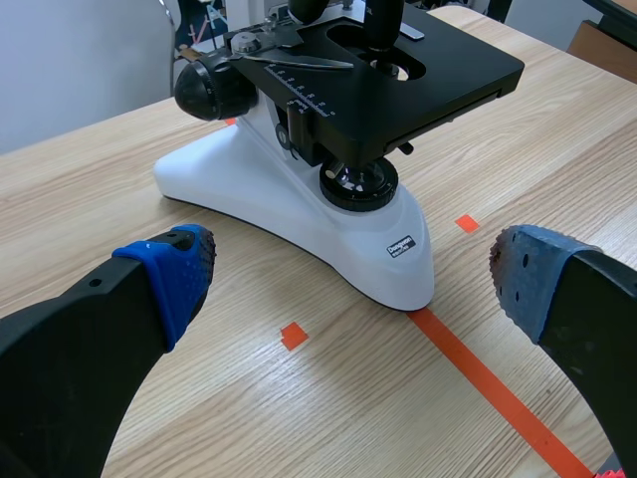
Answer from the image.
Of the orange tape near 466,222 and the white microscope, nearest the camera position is the white microscope.
